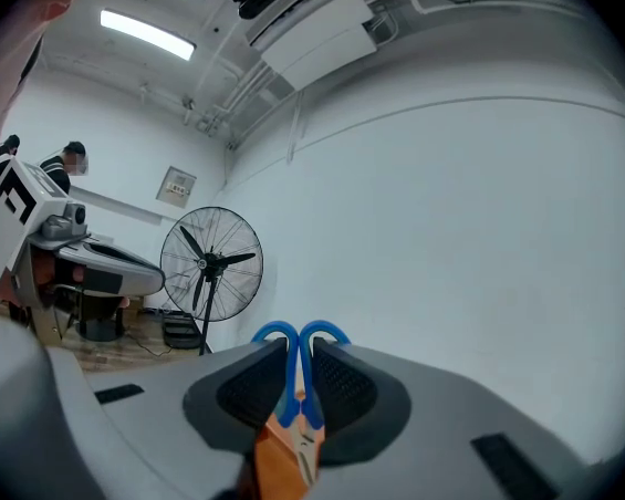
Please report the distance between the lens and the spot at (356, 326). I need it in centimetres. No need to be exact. I'd say 62 cm.
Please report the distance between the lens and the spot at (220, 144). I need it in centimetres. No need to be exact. I'd say 226 cm.
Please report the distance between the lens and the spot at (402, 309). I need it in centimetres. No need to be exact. I'd say 54 cm.
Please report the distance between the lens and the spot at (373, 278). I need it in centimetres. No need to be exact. I'd say 64 cm.
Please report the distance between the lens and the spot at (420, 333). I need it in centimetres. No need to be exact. I'd say 47 cm.
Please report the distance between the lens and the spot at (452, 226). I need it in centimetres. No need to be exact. I'd say 50 cm.
